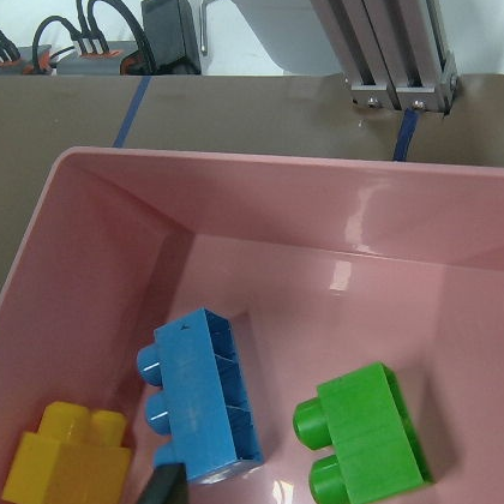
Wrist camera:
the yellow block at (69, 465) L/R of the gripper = left
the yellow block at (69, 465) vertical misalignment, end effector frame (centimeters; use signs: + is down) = 7
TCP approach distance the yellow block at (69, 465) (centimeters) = 15
